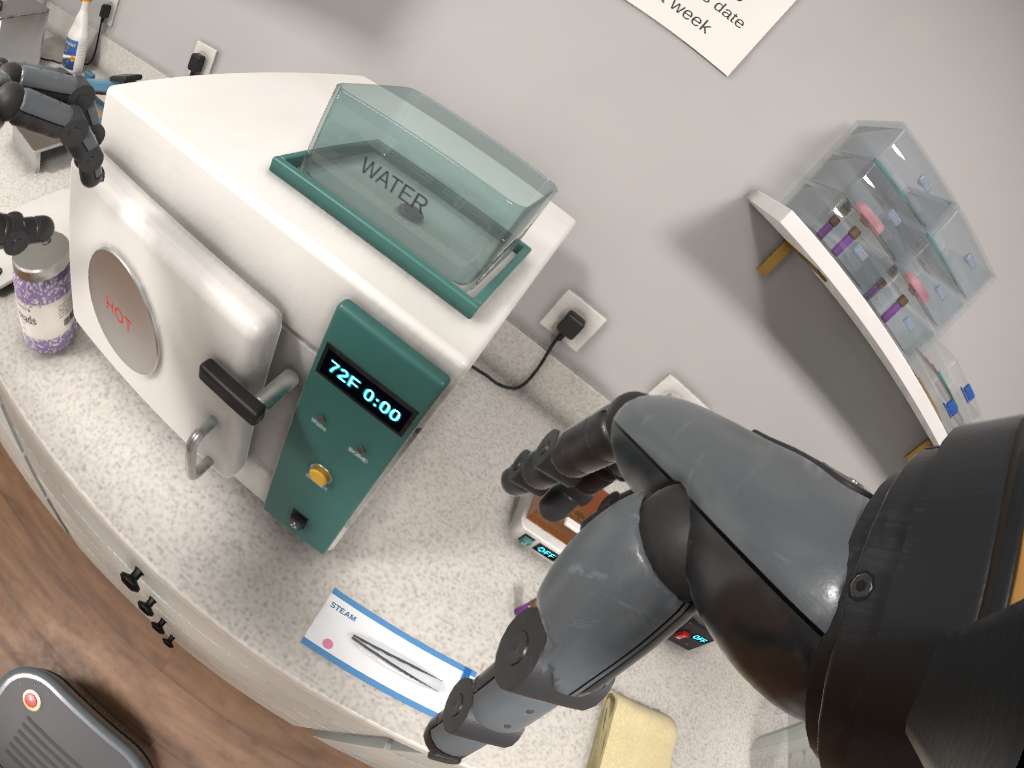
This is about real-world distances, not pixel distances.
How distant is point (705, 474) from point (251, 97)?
18.56 inches

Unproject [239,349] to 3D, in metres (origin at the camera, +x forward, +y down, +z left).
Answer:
(0.255, -0.022, 0.175)

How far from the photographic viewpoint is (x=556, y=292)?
2.456 feet

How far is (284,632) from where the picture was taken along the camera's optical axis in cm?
36.6

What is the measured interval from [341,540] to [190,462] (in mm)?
218

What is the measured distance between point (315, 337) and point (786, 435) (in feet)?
2.688

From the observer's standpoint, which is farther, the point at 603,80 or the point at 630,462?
the point at 603,80

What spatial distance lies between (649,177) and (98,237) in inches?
26.60

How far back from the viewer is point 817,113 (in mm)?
473

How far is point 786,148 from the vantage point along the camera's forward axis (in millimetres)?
518

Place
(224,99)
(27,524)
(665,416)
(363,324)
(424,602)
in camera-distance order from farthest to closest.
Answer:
(27,524) → (424,602) → (224,99) → (363,324) → (665,416)

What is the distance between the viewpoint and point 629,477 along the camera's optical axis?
0.359 ft

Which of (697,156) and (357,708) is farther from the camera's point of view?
(697,156)

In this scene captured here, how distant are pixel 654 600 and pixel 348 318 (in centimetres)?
22.4

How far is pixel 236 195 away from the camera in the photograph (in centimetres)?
23.8

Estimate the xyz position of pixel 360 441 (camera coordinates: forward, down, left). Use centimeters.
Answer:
(30.0, 4.0, 10.4)

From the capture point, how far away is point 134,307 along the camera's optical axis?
10.51 inches

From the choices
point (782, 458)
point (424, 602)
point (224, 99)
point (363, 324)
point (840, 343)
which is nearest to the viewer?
point (782, 458)

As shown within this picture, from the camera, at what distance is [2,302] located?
12.49 inches

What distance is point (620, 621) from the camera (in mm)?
78

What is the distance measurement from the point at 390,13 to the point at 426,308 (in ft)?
2.118

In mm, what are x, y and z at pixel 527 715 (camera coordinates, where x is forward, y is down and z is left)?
(94, 84, -4)

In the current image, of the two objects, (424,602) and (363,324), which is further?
(424,602)
